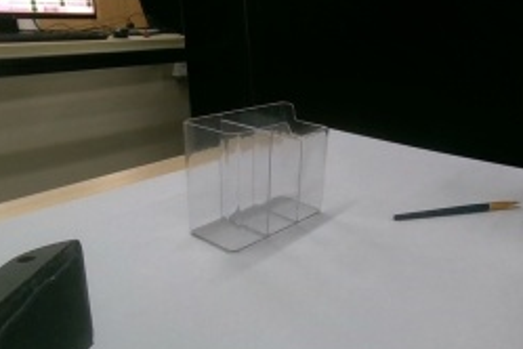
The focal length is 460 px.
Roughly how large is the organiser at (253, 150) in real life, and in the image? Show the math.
Physical span ≈ 12.1 cm
Edges: (254, 109), (261, 239)
Span in pixels = sqrt((261 - 254)^2 + (239 - 109)^2) = 130 px
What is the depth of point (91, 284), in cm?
32.9
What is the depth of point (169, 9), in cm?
187.7
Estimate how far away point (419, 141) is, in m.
1.037
